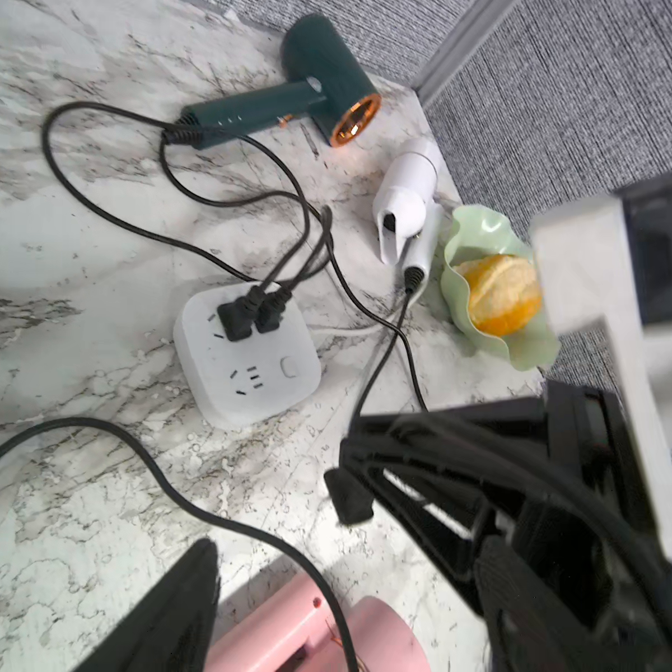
1. Going to the white power strip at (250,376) and then back again, does the gripper move rightward first, in the camera's view?
no
2. To approach the white power strip from its side facing toward the gripper, should you come in from the right or left, in the camera's view?
right
